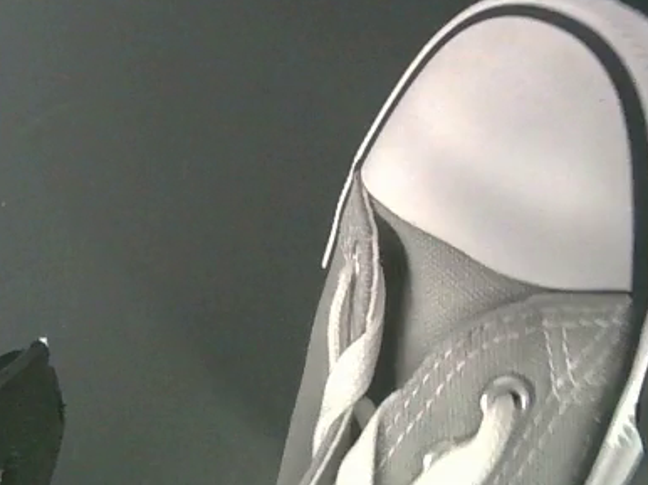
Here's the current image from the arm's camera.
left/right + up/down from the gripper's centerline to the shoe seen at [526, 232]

Right: 3.3 centimeters / up: 0.5 centimeters.

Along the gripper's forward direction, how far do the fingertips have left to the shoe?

~3.4 centimeters.

